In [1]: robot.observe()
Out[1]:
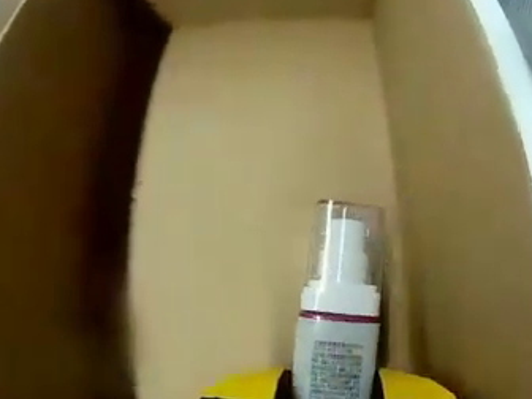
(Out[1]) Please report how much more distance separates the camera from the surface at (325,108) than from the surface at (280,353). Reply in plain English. The gap is 3.2 centimetres.
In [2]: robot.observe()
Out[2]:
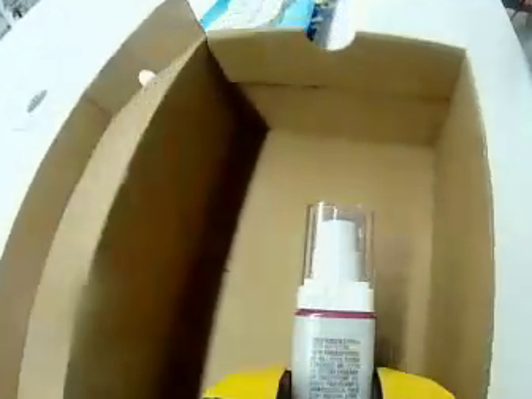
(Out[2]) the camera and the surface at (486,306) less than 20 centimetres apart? yes
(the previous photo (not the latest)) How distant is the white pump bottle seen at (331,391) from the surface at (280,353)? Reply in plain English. Somewhere around 3.6 centimetres.
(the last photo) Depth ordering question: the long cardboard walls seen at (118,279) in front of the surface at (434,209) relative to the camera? yes
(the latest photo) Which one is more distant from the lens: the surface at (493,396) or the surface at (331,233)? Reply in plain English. That would be the surface at (493,396).
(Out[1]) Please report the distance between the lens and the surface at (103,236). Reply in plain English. The camera is 14.7 centimetres from the surface at (103,236).
